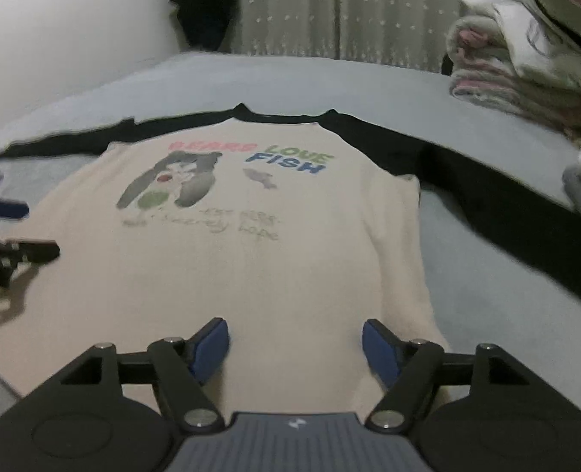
In this picture, how far from the camera is the surface at (115, 46)? Reply in plain English.
=> I'd say 170.4 centimeters.
For the surface at (56, 57) and the surface at (516, 275), which is farther from the camera? Reply in plain English.
=> The surface at (56, 57) is more distant.
Depth-wise, the surface at (395, 261) or the surface at (260, 133): which comes first? Reply in plain English.
=> The surface at (395, 261) is in front.
In terms of depth, which comes first from the camera: the surface at (131, 453) or the surface at (463, 254)? Reply in plain English.
=> Pretty sure it's the surface at (131, 453).
how far the surface at (463, 254) from the surface at (260, 133)
Reply in plain English.
=> It's about 29.0 centimeters.
How far would I have to move to get from the surface at (516, 275) to the surface at (395, 261) in a straight line? Reply in plain English.
=> Straight line: 10.0 centimeters.
